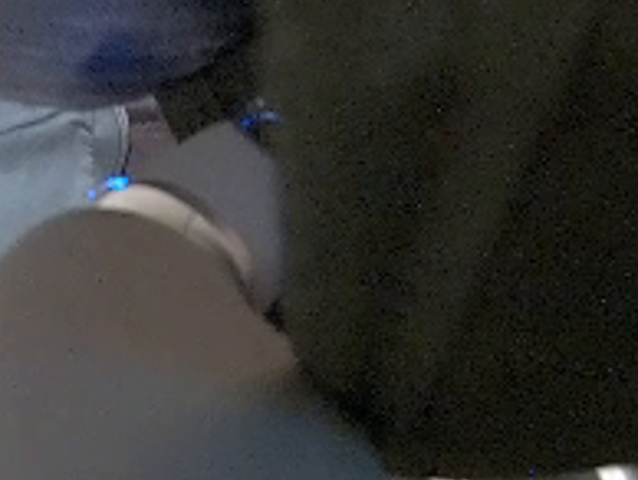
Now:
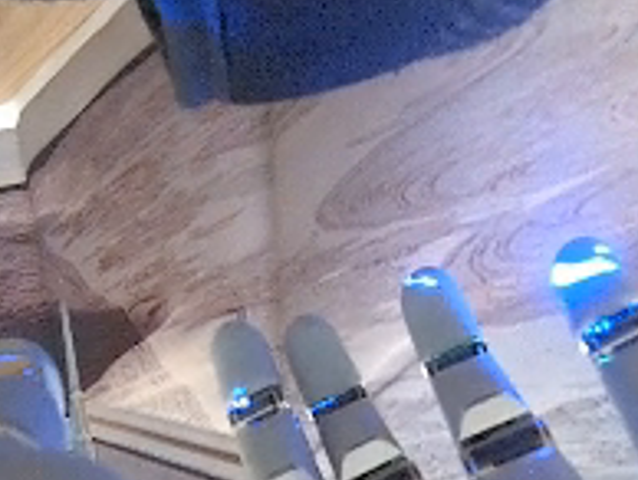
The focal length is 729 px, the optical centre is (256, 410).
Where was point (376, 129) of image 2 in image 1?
out of view
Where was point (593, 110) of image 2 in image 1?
out of view
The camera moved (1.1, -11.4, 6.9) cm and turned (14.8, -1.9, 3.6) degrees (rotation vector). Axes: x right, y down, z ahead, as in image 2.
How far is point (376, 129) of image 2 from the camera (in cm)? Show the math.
Match in image 1: out of view, so can't triangulate
Estimated depth ≈ 25.7 cm
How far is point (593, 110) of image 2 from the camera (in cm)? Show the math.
Match in image 1: out of view, so can't triangulate
Estimated depth ≈ 21.0 cm
